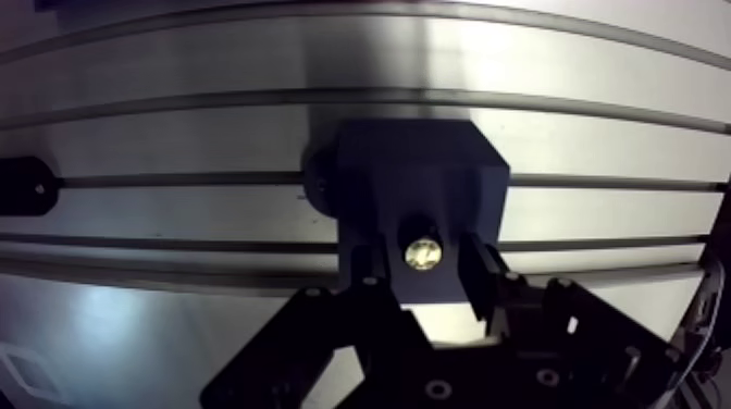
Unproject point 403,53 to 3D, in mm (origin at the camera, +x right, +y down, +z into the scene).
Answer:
(28, -83, 212)

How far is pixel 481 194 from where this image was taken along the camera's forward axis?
17.2 cm

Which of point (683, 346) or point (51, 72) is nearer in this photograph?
point (51, 72)

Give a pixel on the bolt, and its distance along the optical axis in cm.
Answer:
(422, 255), 17.7 cm

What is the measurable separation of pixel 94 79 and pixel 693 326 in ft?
1.76

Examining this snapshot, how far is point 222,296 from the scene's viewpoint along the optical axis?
0.28 meters

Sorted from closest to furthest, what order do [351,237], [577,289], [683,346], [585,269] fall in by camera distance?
1. [577,289]
2. [351,237]
3. [585,269]
4. [683,346]

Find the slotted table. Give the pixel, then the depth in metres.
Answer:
[565, 77], 0.213 metres

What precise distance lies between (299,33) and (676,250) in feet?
1.10

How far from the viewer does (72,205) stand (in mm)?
259

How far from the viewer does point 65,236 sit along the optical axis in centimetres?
27.5

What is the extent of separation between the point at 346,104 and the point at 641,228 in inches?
9.37

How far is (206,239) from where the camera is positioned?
27.1 centimetres

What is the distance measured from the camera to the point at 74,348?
0.32m

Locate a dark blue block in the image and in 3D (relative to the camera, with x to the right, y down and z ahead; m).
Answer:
[419,180], at (0.029, -0.012, 0.170)

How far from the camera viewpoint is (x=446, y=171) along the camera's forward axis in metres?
0.17

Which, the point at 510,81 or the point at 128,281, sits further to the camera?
the point at 128,281

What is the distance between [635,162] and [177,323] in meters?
0.35

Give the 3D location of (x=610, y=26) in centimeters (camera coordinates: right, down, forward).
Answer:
(16.0, -11.1, 20.1)

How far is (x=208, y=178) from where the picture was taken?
254 millimetres
